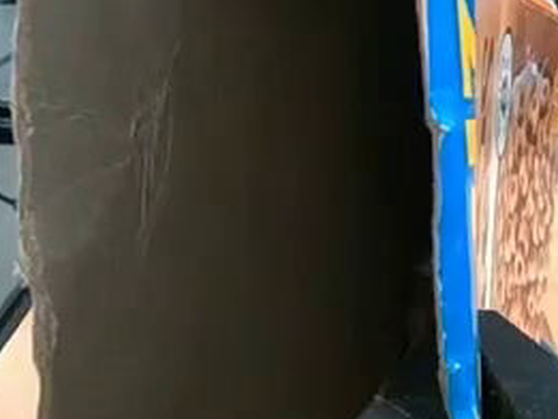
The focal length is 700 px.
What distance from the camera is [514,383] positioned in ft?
0.249

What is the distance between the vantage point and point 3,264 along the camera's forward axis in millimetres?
2105

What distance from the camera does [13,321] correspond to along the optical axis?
47.0 cm

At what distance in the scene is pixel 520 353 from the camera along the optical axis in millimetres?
84

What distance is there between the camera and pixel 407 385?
0.250 feet
